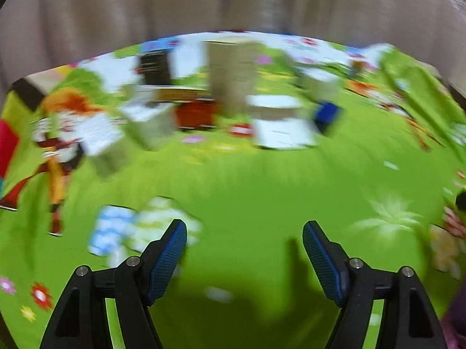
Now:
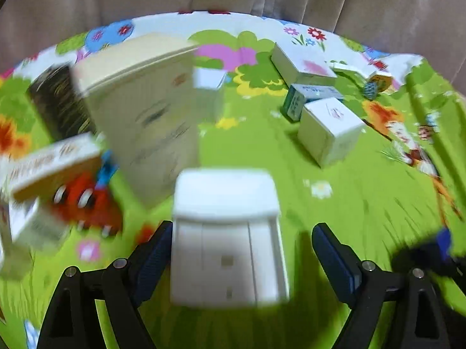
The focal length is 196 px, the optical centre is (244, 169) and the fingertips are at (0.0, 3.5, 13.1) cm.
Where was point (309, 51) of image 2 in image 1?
[306, 53]
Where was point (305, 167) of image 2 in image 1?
[312, 104]
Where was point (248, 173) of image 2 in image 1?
[282, 95]
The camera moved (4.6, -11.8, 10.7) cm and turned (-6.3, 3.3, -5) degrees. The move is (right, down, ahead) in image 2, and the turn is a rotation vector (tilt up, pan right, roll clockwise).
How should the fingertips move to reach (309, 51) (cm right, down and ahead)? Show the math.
In image 1: (306, 53)
Lens distortion: too large to triangulate
Depth by eye ≈ 25.2 cm
Right of the camera ≈ 10.1 cm
Down from the camera ≈ -18.3 cm
Offset = (right, down, depth) − fingertips = (10.1, -18.3, 25.2) − (0.0, 3.5, 13.1) = (10.1, -21.8, 12.1) cm
Between the fingers? no
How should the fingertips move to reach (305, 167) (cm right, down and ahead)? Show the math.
In image 1: (312, 104)
Lens distortion: too large to triangulate
Depth by eye ≈ 16.1 cm
Right of the camera ≈ 5.2 cm
Down from the camera ≈ -0.1 cm
Offset = (right, down, depth) − fingertips = (5.2, -0.1, 16.1) − (0.0, 3.5, 13.1) = (5.2, -3.6, 3.0) cm
Between the fingers? no
